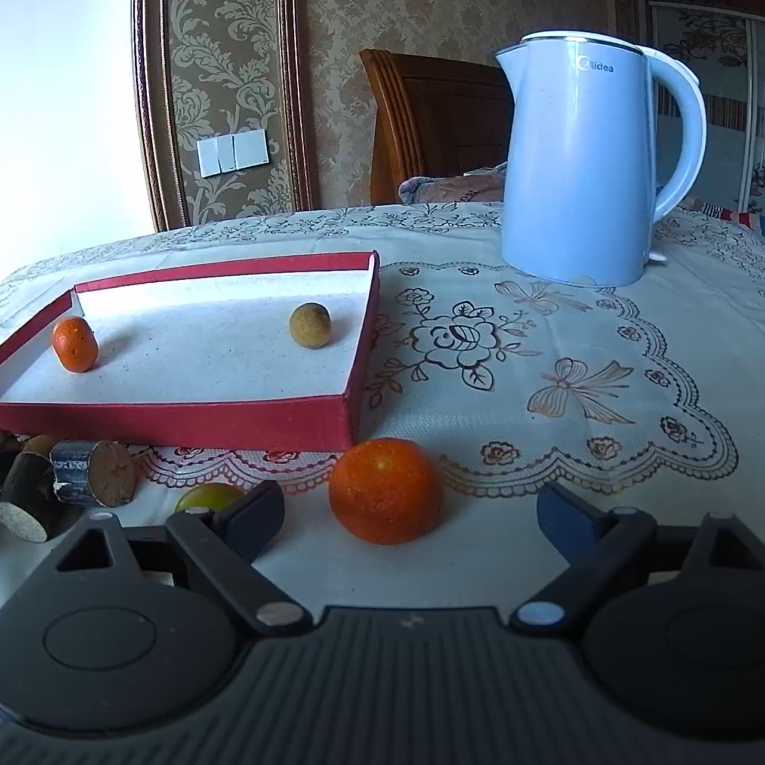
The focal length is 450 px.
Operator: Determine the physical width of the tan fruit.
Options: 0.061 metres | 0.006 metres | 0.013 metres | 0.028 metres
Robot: 0.028 metres
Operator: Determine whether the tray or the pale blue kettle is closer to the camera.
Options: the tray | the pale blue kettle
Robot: the tray
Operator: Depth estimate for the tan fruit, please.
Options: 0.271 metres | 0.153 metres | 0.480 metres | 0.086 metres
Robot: 0.271 metres
